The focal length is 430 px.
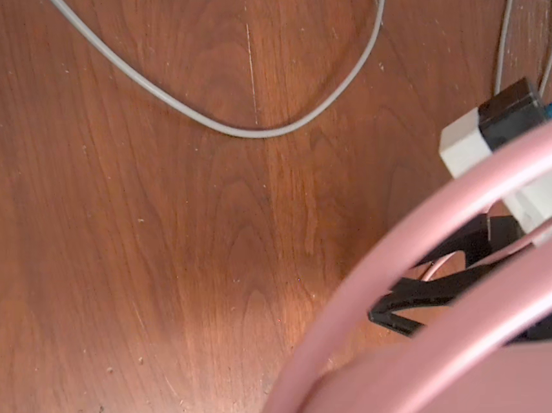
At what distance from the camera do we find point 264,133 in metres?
0.270

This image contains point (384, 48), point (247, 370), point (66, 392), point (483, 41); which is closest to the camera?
point (66, 392)

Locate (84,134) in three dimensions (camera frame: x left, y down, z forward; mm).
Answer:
(96, -32, 221)

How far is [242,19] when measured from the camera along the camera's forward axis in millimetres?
268

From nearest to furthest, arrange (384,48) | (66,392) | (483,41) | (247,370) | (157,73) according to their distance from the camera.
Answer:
(66,392) → (157,73) → (247,370) → (384,48) → (483,41)

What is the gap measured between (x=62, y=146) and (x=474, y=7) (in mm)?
328

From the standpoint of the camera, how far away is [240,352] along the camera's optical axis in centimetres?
26.0

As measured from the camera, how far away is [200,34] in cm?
25.5

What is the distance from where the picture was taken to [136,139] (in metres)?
0.234

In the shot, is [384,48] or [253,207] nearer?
[253,207]

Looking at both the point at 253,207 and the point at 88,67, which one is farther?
the point at 253,207

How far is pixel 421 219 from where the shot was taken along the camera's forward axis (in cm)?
6.2

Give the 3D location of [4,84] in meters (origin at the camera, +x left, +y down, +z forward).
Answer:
(0.125, -0.051, 0.205)

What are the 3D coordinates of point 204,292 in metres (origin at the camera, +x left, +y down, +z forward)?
(0.042, 0.049, 0.250)

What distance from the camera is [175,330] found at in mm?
240

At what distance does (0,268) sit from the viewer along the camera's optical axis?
19.9 cm

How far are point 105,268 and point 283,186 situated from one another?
0.117 meters

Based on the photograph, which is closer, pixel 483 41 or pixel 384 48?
pixel 384 48

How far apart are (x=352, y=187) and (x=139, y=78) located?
0.153 metres

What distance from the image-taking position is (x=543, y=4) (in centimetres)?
42.1

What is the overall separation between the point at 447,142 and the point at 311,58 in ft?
0.362

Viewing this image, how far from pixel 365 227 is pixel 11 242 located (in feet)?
0.716

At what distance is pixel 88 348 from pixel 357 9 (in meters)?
0.261
